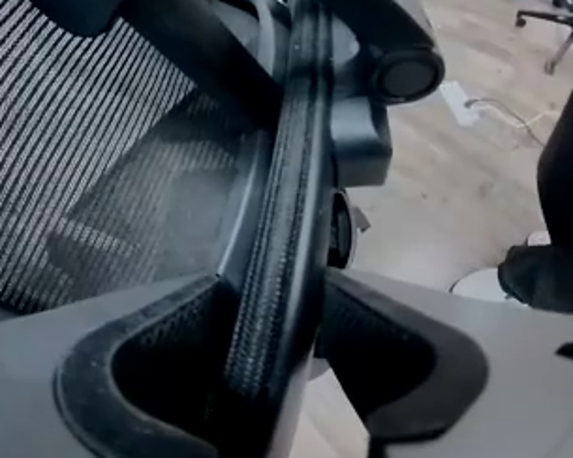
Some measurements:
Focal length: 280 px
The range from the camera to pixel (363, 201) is forty-eight inches.
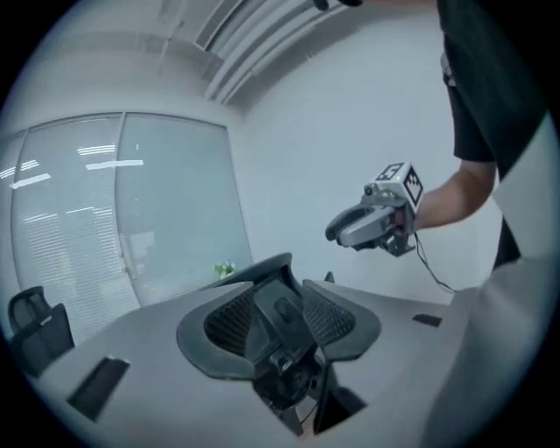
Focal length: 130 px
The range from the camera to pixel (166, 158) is thirty-three inches.
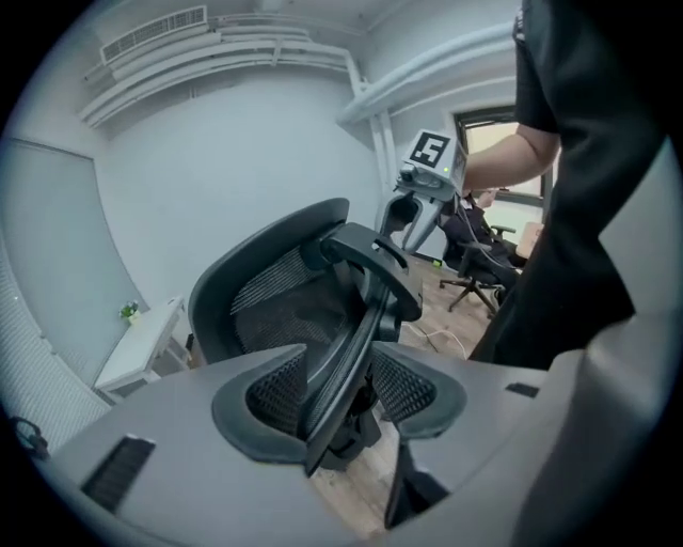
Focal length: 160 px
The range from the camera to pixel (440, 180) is eight inches.
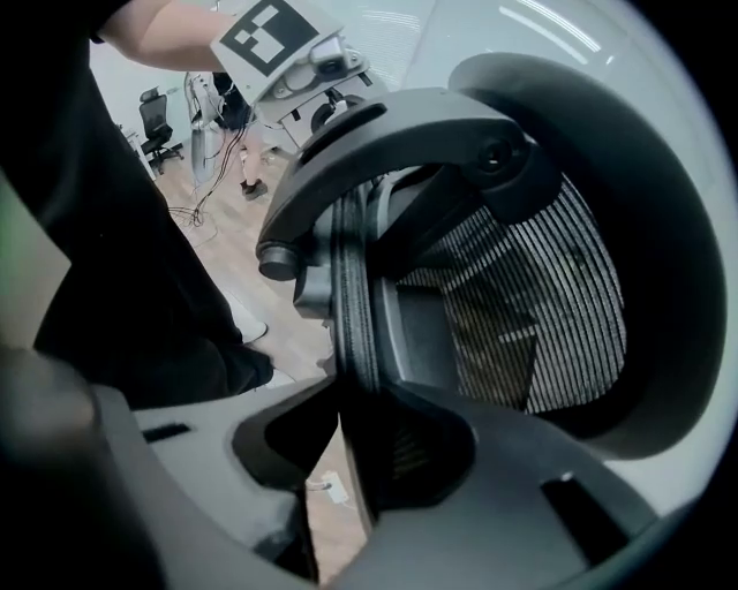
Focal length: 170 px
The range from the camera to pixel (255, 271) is forty-nine inches.
